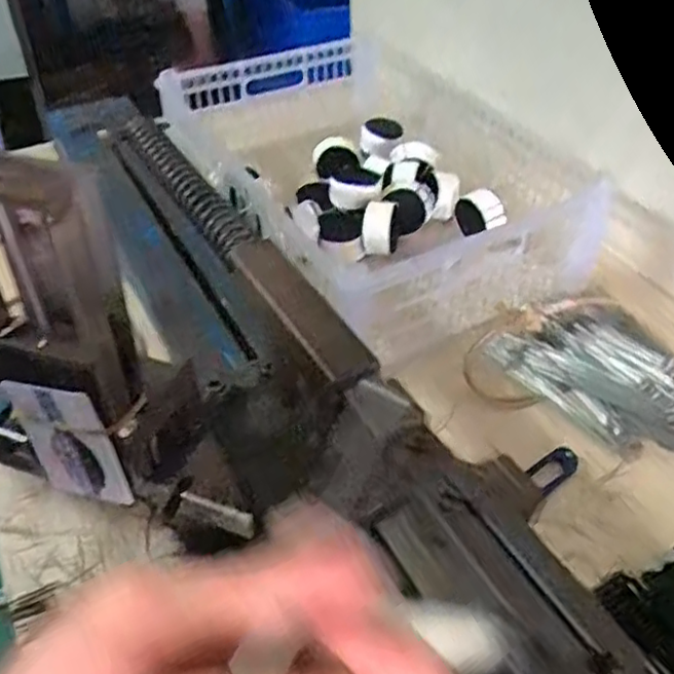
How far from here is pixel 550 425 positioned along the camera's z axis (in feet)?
1.731

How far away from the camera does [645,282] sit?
24.59 inches

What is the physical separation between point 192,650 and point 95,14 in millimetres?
1859

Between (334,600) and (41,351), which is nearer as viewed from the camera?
(334,600)

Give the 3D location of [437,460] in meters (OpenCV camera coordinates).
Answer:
(0.046, 0.057, 0.317)

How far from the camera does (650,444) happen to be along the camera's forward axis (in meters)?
0.514

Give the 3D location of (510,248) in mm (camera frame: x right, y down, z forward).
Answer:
(139, -71, 554)

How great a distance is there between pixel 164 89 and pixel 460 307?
0.372 metres

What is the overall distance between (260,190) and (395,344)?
223mm

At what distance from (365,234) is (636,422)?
11.02 inches

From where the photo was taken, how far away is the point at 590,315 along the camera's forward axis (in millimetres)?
602

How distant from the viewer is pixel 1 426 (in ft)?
1.389

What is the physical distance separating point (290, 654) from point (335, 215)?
20.55 inches

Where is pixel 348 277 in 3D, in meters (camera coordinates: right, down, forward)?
(0.008, -0.042, 0.486)

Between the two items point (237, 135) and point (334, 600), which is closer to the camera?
point (334, 600)

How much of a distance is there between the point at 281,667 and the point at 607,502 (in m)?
0.383

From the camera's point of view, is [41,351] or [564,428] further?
[564,428]

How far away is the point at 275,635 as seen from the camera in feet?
0.542

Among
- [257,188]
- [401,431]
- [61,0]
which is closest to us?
[401,431]

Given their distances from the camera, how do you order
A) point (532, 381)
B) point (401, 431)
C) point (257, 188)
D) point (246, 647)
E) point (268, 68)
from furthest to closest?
point (268, 68), point (257, 188), point (532, 381), point (401, 431), point (246, 647)

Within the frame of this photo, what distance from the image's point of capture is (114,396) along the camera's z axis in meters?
0.347

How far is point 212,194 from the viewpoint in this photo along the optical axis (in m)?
0.665

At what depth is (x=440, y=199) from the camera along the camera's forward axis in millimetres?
675
